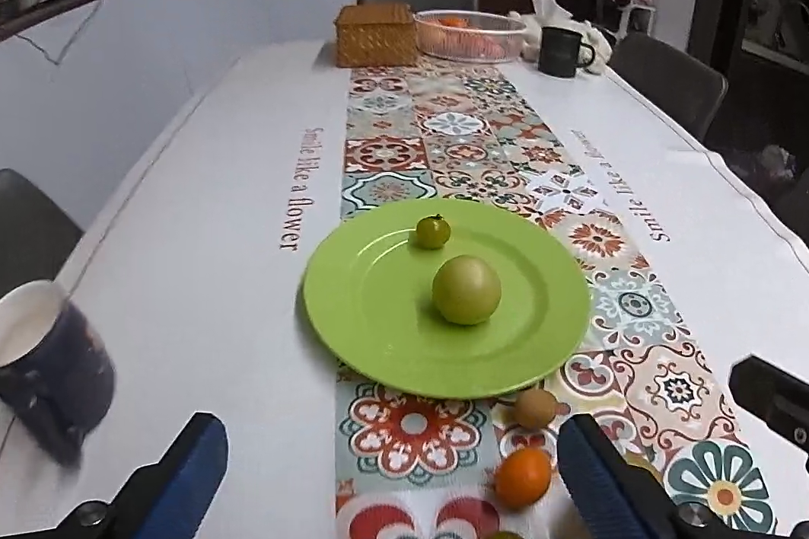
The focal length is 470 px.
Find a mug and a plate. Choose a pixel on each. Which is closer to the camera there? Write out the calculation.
Mug: pixel (43, 366), depth: about 22.1 cm
Plate: pixel (367, 339), depth: about 31.9 cm
Comparison: 22.1 < 31.9
Answer: mug
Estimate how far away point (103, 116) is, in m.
1.119
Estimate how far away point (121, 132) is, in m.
1.228
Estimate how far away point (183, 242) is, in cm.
42.6
